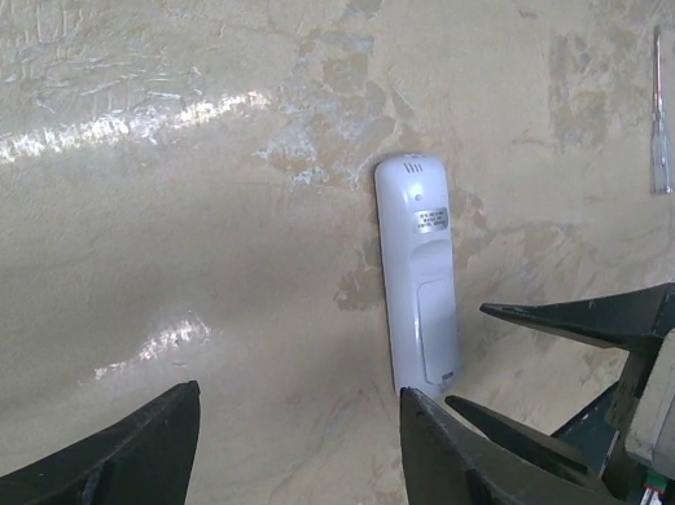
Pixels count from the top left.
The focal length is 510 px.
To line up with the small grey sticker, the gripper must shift right.
